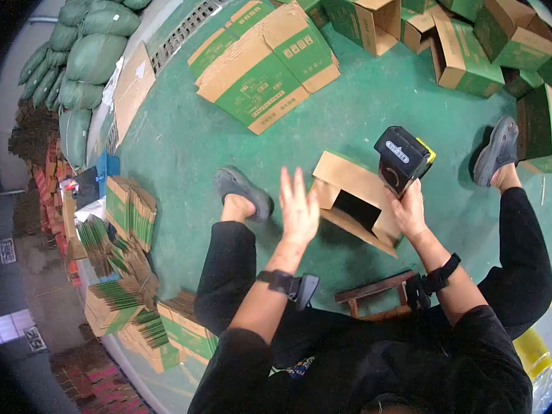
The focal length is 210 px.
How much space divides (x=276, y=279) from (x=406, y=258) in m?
0.441

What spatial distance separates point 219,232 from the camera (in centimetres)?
58.5

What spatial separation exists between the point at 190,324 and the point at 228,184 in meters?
0.606

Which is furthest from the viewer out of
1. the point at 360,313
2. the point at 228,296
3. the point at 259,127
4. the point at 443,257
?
the point at 259,127

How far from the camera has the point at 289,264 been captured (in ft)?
1.145

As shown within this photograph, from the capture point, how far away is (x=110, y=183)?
953mm

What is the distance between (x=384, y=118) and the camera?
0.539m

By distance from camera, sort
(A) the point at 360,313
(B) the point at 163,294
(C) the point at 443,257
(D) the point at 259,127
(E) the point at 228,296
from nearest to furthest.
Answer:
(C) the point at 443,257 < (E) the point at 228,296 < (A) the point at 360,313 < (D) the point at 259,127 < (B) the point at 163,294

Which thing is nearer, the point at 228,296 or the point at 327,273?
the point at 228,296

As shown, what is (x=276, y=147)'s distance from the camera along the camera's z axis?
695 millimetres

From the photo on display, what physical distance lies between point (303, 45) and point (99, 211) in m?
1.482

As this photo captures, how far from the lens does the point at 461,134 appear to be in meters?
0.420

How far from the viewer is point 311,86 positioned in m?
0.589

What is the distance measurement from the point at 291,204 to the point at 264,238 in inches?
14.84

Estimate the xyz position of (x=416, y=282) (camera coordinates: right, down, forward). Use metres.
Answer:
(0.255, 0.139, 0.308)

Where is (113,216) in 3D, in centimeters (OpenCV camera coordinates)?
(-97.4, 5.6, 98.9)

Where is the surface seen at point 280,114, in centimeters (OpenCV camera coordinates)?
(1.1, -30.9, 66.1)

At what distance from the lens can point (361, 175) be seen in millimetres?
386

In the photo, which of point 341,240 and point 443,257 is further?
point 341,240

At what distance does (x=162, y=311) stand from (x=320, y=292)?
74.8 cm

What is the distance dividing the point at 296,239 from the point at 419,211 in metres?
0.225

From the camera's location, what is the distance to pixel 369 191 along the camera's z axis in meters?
0.383
